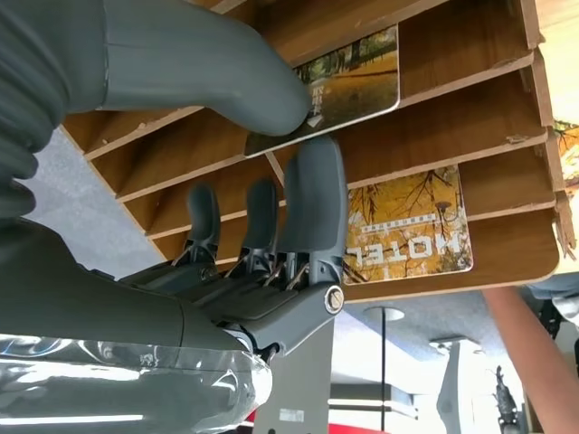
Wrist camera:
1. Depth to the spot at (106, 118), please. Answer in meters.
0.220 meters
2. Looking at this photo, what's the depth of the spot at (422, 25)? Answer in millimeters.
163 millimeters
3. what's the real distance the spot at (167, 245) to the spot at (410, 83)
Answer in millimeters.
174 millimeters
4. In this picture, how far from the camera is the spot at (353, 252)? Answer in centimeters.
18.5 centimeters
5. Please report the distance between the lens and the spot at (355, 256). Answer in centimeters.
18.4 centimeters
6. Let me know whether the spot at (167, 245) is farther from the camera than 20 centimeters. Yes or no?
Yes
